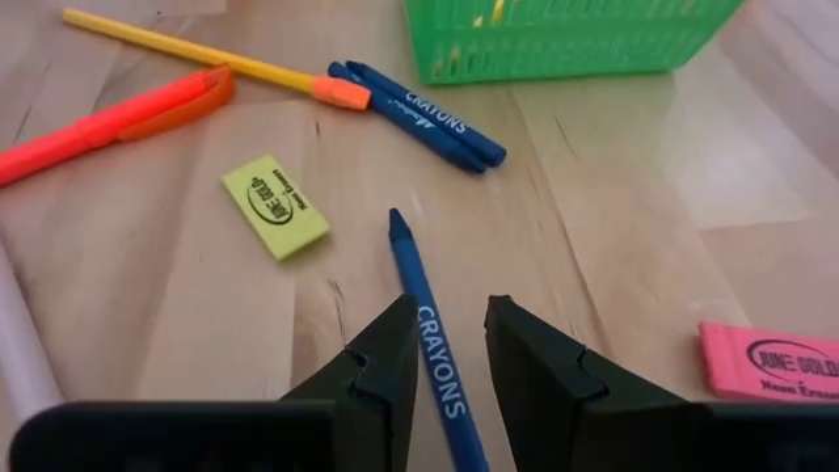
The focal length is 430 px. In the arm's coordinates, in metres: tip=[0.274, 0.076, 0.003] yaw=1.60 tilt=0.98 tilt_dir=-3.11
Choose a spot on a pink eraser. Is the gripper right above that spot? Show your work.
Pink eraser: at (774, 361)
Spot straight below the gripper: (455, 341)
Gap right in the picture ≈ 0.088 m
Gap up in the picture ≈ -0.009 m
Picture right, in the arm's axes = (cos(yaw), sin(yaw)) = (cos(1.60), sin(1.60)) = (-0.029, 1.000)
Picture up, in the arm's axes = (-sin(yaw), cos(yaw)) = (-1.000, -0.029)
Move = gap right × picture right + gap up × picture up = 0.088 × (-0.029, 1.000) + (-0.009) × (-1.000, -0.029) = (0.006, 0.088) m
Goal = tip + move = (0.274, 0.076) + (0.006, 0.088) = (0.280, 0.164) m
Length of the move = √(0.006² + 0.088²) = 0.088 m
Lined up (within 0.02 m)? 0.088 ≥ 0.02, so no
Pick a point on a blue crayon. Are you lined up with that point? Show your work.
Blue crayon: at (418, 283)
Spot straight below the gripper: (455, 341)
Gap right in the picture ≈ -0.011 m
Gap up in the picture ≈ 0.016 m
Picture right, in the arm's axes = (cos(yaw), sin(yaw)) = (cos(1.60), sin(1.60)) = (-0.029, 1.000)
Picture up, in the arm's axes = (-sin(yaw), cos(yaw)) = (-1.000, -0.029)
Move = gap right × picture right + gap up × picture up = -0.011 × (-0.029, 1.000) + 0.016 × (-1.000, -0.029) = (-0.016, -0.011) m
Goal = tip + move = (0.274, 0.076) + (-0.016, -0.011) = (0.258, 0.065) m
Length of the move = √((-0.016)² + (-0.011)²) = 0.019 m
Lined up (within 0.02 m)? 0.019 < 0.02, so yes
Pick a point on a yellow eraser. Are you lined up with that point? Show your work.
Yellow eraser: at (274, 207)
Spot straight below the gripper: (455, 341)
Gap right in the picture ≈ -0.060 m
Gap up in the picture ≈ 0.045 m
Picture right, in the arm's axes = (cos(yaw), sin(yaw)) = (cos(1.60), sin(1.60)) = (-0.029, 1.000)
Picture up, in the arm's axes = (-sin(yaw), cos(yaw)) = (-1.000, -0.029)
Move = gap right × picture right + gap up × picture up = -0.060 × (-0.029, 1.000) + 0.045 × (-1.000, -0.029) = (-0.043, -0.061) m
Goal = tip + move = (0.274, 0.076) + (-0.043, -0.061) = (0.231, 0.015) m
Length of the move = √((-0.043)² + (-0.061)²) = 0.075 m
Lined up (within 0.02 m)? 0.075 ≥ 0.02, so no
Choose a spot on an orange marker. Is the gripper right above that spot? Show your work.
Orange marker: at (118, 121)
Spot straight below the gripper: (455, 341)
Gap right in the picture ≈ -0.128 m
Gap up in the picture ≈ 0.085 m
Picture right, in the arm's axes = (cos(yaw), sin(yaw)) = (cos(1.60), sin(1.60)) = (-0.029, 1.000)
Picture up, in the arm's axes = (-sin(yaw), cos(yaw)) = (-1.000, -0.029)
Move = gap right × picture right + gap up × picture up = -0.128 × (-0.029, 1.000) + 0.085 × (-1.000, -0.029) = (-0.081, -0.130) m
Goal = tip + move = (0.274, 0.076) + (-0.081, -0.130) = (0.193, -0.054) m
Length of the move = √((-0.081)² + (-0.130)²) = 0.153 m
Lined up (within 0.02 m)? 0.153 ≥ 0.02, so no
